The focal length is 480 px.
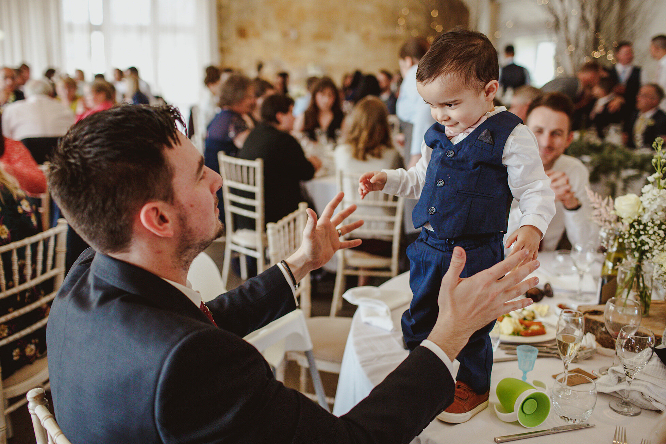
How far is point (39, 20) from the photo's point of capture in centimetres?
1004

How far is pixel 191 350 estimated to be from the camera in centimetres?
66

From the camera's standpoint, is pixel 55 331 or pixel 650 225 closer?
pixel 55 331

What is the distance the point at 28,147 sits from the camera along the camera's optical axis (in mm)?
4473

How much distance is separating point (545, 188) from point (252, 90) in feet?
12.4

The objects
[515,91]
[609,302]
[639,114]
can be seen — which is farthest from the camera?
[639,114]

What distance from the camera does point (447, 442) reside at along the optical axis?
94 cm

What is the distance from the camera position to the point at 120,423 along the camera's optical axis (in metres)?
0.70

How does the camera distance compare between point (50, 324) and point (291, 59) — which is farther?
point (291, 59)

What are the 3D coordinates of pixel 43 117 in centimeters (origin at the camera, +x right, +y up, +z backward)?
(-273, 98, -450)

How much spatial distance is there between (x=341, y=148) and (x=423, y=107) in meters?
0.69

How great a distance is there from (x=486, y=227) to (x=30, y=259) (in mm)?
1605

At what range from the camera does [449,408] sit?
1.00 metres

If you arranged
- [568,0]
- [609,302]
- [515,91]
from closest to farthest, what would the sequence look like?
[609,302]
[515,91]
[568,0]

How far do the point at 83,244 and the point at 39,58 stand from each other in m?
10.1

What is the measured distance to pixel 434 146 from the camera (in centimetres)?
106

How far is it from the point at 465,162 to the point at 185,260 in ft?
1.91

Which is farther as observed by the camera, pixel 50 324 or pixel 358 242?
pixel 358 242

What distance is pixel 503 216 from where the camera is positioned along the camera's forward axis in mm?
981

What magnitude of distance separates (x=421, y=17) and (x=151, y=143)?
39.8 ft

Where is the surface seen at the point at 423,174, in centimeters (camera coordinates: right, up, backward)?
(21, 11, -113)

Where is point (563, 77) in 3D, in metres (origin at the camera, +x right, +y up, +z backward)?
(1.39, 0.87, -2.87)

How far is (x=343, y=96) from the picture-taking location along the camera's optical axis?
8.96 meters
